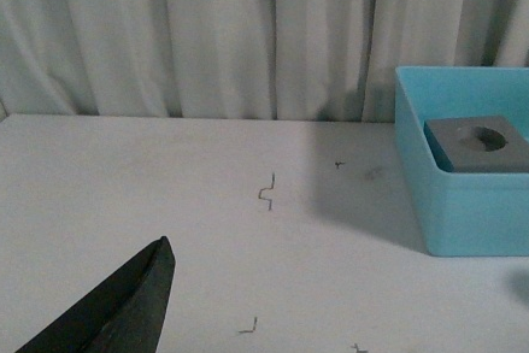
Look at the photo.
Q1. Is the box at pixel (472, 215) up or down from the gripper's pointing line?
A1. The gripper should go down.

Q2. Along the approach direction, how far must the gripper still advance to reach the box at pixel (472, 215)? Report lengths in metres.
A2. 0.261 m from the fingertips.

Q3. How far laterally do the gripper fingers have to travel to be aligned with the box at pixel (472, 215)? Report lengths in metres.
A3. 0.132 m to the right, roughly.

